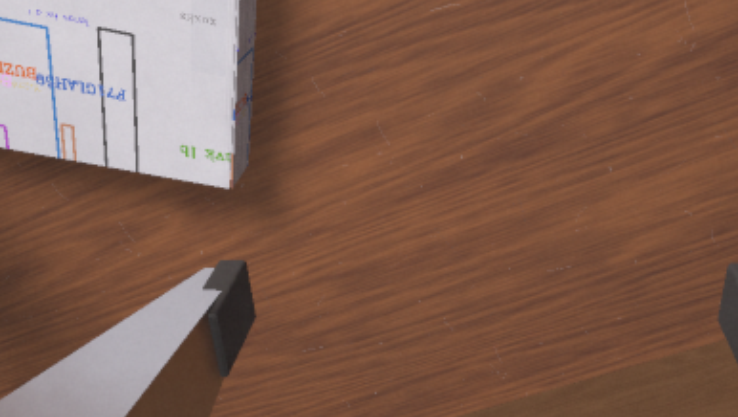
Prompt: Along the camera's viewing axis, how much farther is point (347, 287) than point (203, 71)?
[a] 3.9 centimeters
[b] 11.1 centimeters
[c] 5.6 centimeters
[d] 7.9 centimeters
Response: [d]

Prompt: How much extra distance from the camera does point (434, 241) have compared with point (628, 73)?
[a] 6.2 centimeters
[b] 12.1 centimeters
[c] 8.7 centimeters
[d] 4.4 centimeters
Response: [a]

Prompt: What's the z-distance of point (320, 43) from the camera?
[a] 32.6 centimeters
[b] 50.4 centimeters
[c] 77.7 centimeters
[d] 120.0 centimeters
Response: [a]

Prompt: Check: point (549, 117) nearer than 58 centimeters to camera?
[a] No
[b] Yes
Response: [b]

